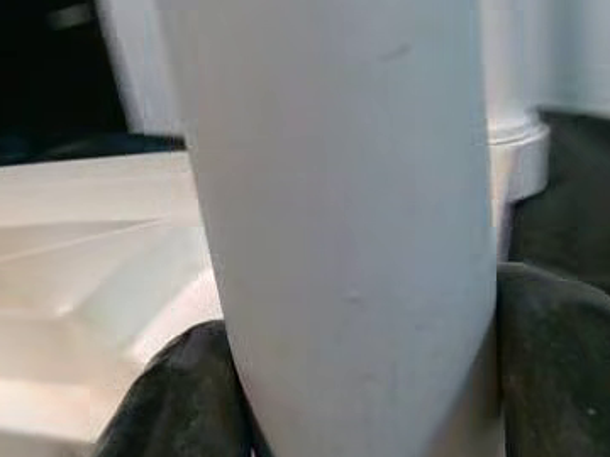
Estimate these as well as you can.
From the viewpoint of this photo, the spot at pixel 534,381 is 2.8 in away.
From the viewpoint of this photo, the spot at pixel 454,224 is 2.9 in away.
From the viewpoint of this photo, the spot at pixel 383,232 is 2.7 in away.
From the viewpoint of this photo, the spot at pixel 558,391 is 2.6 in away.
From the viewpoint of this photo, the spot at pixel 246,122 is 2.7 in away.
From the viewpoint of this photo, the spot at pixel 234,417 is 3.0 in away.
